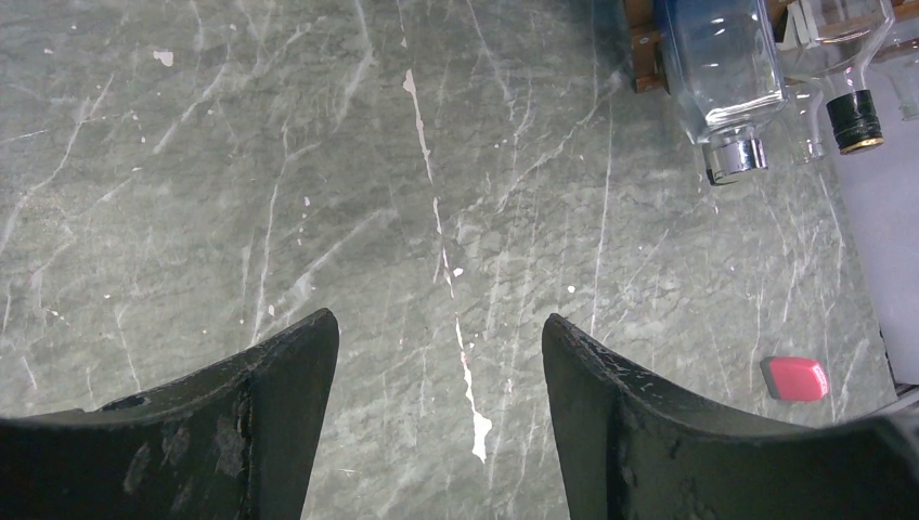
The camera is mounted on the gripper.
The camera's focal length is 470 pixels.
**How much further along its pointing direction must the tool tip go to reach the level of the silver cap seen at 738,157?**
The remaining forward travel before the fingers are even with the silver cap seen at 738,157 is 17.7 centimetres.

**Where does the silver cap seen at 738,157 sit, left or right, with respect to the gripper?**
Compared with the jaws, the silver cap seen at 738,157 is off to the right.

